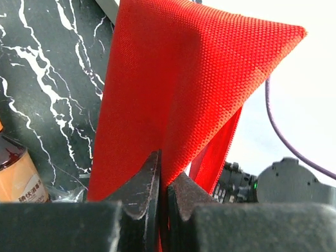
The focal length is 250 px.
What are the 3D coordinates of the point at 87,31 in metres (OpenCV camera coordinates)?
(-0.092, -0.107, 0.286)

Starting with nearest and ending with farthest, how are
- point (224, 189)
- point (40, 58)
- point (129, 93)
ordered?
point (129, 93)
point (40, 58)
point (224, 189)

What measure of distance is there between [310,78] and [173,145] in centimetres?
54.2

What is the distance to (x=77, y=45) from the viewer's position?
10.89 inches

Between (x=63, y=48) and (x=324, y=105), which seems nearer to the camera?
(x=63, y=48)

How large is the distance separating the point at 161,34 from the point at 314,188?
0.599 feet

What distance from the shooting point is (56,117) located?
263mm

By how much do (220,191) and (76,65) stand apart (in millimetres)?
216

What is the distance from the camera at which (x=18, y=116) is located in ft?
0.75

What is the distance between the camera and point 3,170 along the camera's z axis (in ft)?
0.60

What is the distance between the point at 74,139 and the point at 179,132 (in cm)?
21.7

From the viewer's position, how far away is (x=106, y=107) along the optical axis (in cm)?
16.8

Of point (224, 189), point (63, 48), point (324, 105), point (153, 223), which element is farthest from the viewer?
point (324, 105)

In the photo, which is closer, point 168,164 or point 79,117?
point 168,164

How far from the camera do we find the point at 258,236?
3.1 cm

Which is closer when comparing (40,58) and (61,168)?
(40,58)

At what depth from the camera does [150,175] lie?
104 millimetres

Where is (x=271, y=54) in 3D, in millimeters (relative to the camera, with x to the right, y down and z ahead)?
(37, -26, 90)

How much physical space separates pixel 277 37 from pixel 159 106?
6.3 cm

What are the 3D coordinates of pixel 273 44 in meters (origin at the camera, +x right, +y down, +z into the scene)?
(0.038, -0.030, 0.090)

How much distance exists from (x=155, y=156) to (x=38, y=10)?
0.650 ft

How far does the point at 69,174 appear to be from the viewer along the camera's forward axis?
28.4cm

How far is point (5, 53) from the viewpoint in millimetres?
215
